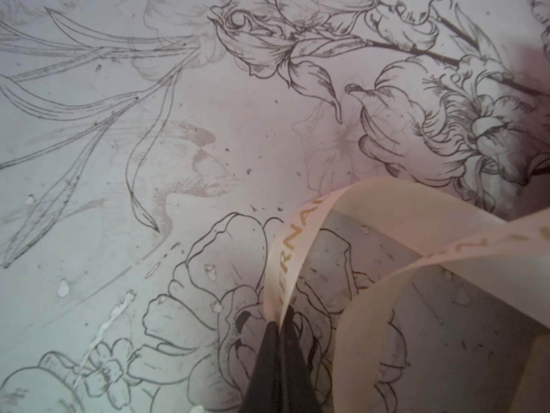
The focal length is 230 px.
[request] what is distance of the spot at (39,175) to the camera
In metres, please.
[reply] 0.11 m
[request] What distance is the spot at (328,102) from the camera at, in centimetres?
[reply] 12 cm
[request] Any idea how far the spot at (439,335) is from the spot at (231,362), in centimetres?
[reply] 9 cm
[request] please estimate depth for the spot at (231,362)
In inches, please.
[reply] 4 in
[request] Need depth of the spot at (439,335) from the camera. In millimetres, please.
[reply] 97 mm
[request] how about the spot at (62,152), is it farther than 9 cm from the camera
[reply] Yes
